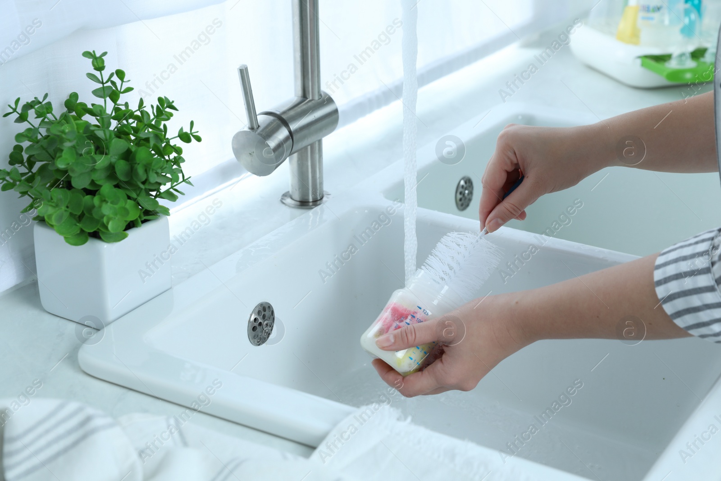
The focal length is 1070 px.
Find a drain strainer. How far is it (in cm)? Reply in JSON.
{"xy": [261, 323], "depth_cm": 121.6}
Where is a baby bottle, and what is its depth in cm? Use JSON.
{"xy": [409, 313], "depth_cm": 102.0}
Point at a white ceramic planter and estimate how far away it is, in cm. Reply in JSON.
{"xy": [102, 272], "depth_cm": 104.8}
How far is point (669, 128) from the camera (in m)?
1.174
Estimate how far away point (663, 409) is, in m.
1.227
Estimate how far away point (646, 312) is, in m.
0.923
